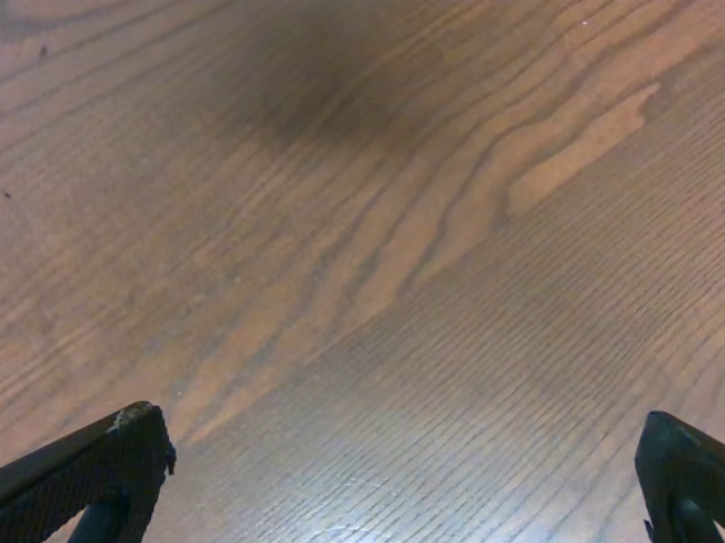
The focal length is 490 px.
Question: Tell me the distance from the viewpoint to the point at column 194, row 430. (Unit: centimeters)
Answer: 27.6 cm

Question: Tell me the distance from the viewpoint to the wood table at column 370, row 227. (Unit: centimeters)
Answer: 28.2 cm

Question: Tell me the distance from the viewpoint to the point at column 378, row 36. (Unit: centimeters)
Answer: 29.1 cm

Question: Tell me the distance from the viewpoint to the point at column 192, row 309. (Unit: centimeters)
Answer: 28.2 cm

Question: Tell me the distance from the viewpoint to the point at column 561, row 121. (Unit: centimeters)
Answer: 28.3 cm

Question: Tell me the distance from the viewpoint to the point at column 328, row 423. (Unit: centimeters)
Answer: 27.4 cm

